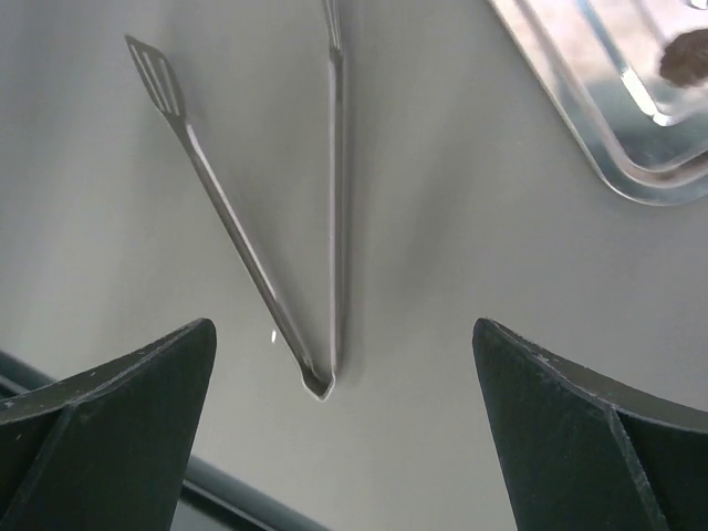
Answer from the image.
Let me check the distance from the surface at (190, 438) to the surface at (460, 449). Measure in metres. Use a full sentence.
The vector from the surface at (190, 438) to the surface at (460, 449) has a length of 0.211 m.

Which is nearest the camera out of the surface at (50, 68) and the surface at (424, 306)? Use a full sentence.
Of the surface at (50, 68) and the surface at (424, 306), the shallower in depth is the surface at (424, 306).

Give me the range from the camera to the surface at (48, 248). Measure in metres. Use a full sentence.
The picture puts the surface at (48, 248) at a depth of 0.353 m.

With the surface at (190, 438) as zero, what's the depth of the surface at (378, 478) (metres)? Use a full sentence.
From the camera, the surface at (378, 478) is more distant than the surface at (190, 438) by 0.175 m.

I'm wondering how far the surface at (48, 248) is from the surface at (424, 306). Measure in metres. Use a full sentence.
The real-world distance between the surface at (424, 306) and the surface at (48, 248) is approximately 0.308 m.

